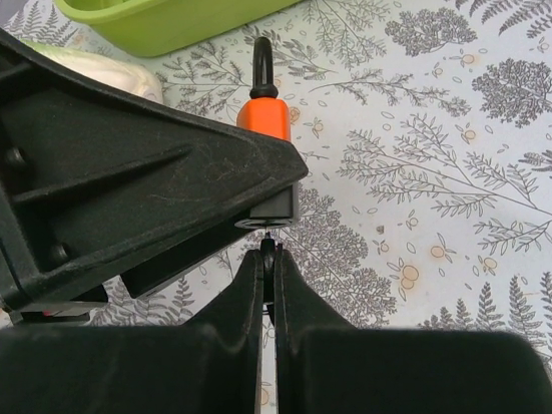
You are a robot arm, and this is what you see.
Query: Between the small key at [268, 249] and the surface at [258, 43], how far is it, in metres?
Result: roughly 0.074 metres
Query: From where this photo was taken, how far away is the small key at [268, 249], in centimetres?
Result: roughly 14.0 centimetres
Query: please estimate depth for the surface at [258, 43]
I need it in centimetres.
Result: roughly 14.1 centimetres
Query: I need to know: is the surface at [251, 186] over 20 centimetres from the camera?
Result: no
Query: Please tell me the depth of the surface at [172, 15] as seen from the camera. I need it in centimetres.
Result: roughly 34.3 centimetres
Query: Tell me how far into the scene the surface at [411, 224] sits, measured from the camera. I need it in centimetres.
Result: roughly 28.4 centimetres
